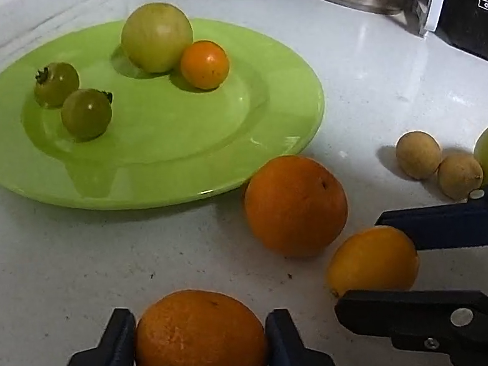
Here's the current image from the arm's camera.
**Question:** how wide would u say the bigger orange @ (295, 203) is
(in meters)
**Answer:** 0.040 m

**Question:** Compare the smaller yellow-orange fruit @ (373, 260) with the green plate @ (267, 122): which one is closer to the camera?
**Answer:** Should be the smaller yellow-orange fruit.

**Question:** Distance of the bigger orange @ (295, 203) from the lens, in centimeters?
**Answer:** Approximately 13.6 cm.

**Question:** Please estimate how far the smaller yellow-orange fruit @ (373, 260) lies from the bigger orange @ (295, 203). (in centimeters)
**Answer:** I get 3.5 cm.

